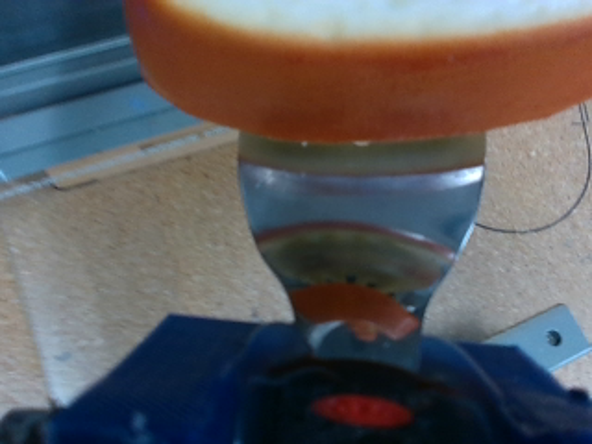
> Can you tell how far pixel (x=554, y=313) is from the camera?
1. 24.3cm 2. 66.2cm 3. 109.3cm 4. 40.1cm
1. 24.3cm
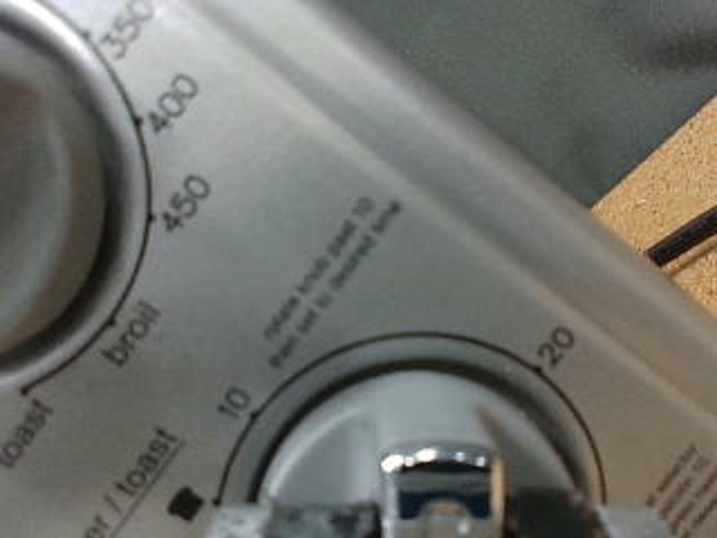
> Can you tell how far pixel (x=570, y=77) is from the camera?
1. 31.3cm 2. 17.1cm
1. 31.3cm
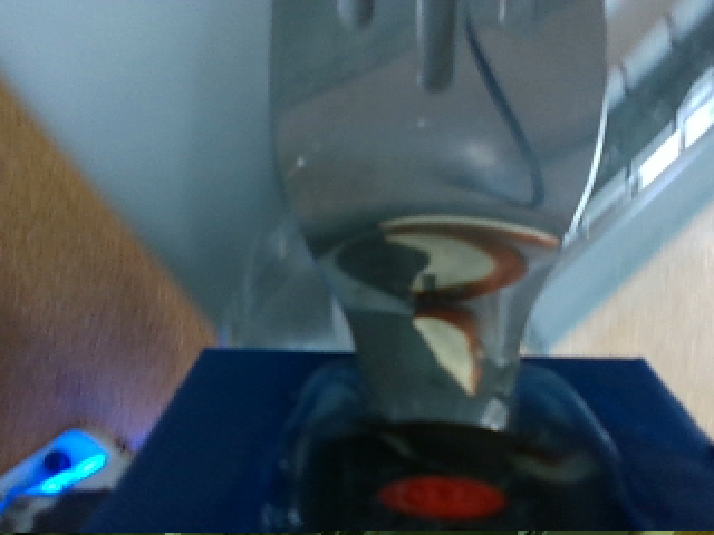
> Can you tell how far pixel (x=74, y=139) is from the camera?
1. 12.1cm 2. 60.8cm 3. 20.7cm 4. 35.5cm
1. 12.1cm
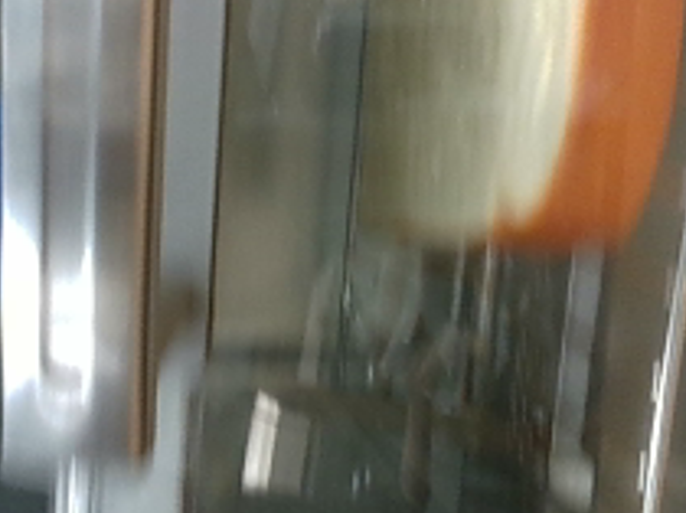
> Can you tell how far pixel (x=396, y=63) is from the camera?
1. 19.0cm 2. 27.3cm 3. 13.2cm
2. 27.3cm
